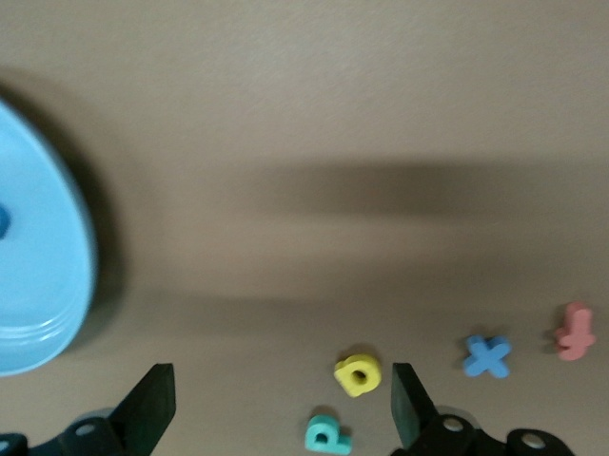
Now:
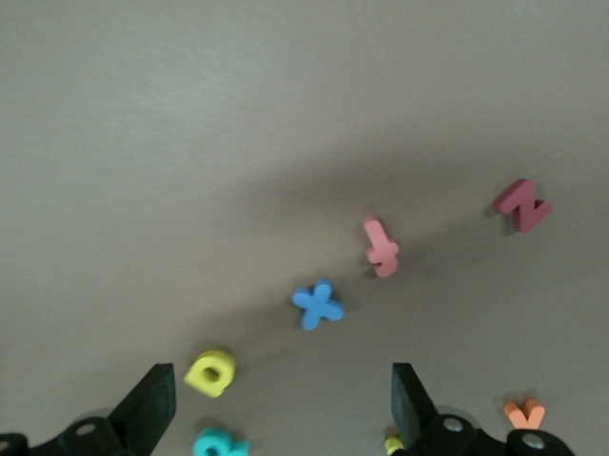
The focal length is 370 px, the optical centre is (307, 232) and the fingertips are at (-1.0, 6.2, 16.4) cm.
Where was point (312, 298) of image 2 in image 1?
[488, 352]
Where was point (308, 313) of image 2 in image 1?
[477, 362]
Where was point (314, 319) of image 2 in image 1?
[479, 369]
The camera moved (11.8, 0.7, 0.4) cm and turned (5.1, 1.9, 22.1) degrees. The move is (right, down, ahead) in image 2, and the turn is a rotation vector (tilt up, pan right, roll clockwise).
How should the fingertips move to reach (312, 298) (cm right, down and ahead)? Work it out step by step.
Same point in image 1: (488, 352)
Lens distortion: small
With the camera's turn undone = (488, 352) rotated by (-5.1, -1.9, -22.1) degrees = (516, 310)
Parallax in x = 516 - 312 = 204 px
Pixels from centre = 516 - 307 = 209 px
Depth = (focal length · move right - pixels from centre · move ahead) / parallax = (370 · 11.8 - 209 · 0.4) / 204 = (4366 - 83.6) / 204 = 4282.4 / 204 = 21.0 cm
Right of the camera = (x - centre x) · depth / focal length = (312 - 307) · 21.0 / 370 = 0.3 cm
Down from the camera = (y - centre y) · depth / focal length = (298 - 232) · 21.0 / 370 = 3.7 cm
From the fingertips = (right, down, depth) - fingertips = (0.3, 3.7, 21.0) - (-1.0, 6.2, 16.4) = (1.3, -2.5, 4.6) cm
Between the fingers? no
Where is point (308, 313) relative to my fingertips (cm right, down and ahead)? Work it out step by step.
Same point in image 1: (477, 362)
Lens distortion: small
With the camera's turn undone = (477, 362) rotated by (-5.1, -1.9, -22.1) degrees = (510, 324)
Parallax in x = 510 - 308 = 202 px
Pixels from centre = 510 - 307 = 203 px
Depth = (focal length · move right - pixels from centre · move ahead) / parallax = (370 · 11.8 - 203 · 0.4) / 202 = (4366 - 81.2) / 202 = 4284.8 / 202 = 21.2 cm
Right of the camera = (x - centre x) · depth / focal length = (308 - 307) · 21.2 / 370 = 0.1 cm
Down from the camera = (y - centre y) · depth / focal length = (313 - 232) · 21.2 / 370 = 4.6 cm
From the fingertips = (right, down, depth) - fingertips = (0.1, 4.6, 21.2) - (-1.0, 6.2, 16.4) = (1.1, -1.6, 4.8) cm
Between the fingers? no
